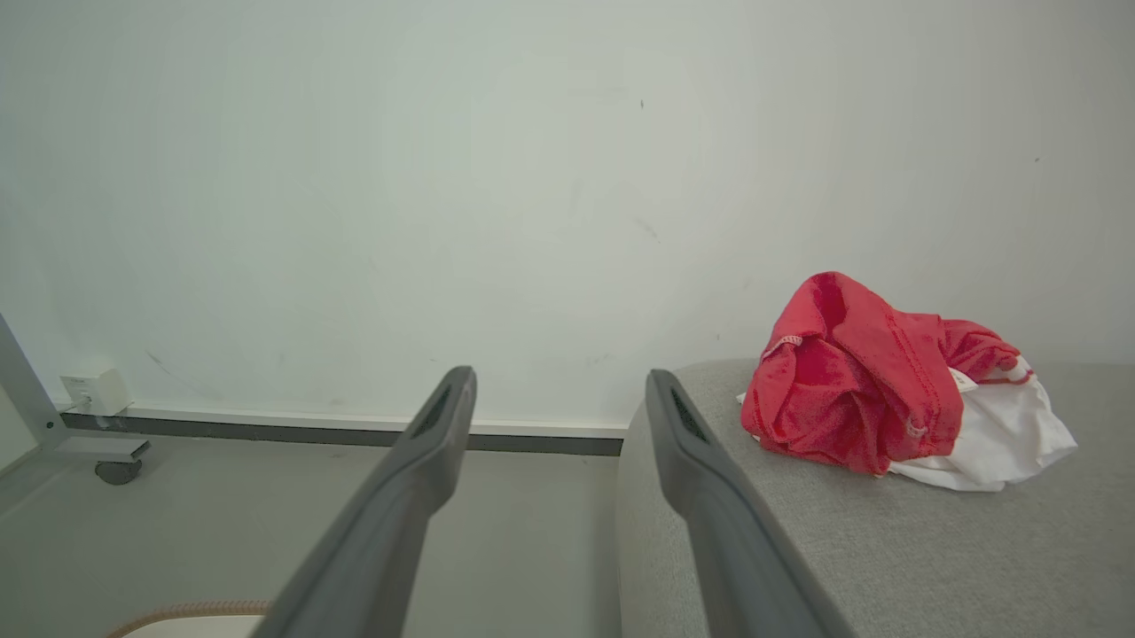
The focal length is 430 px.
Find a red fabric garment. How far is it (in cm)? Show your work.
Location: (853, 400)
Endpoints: (848, 467), (905, 313)
Size in pixels = √((905 − 848)² + (467 − 313)²) = 164 px
Physical size ≈ 10.5 cm
Depth = focal length × physical size / size in pixels = 430 × 10.5 / 164 = 27.5 cm
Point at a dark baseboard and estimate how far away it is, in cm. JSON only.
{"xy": [81, 422], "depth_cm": 80.4}
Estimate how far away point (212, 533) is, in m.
0.670
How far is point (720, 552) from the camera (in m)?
0.067
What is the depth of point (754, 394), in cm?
30.8
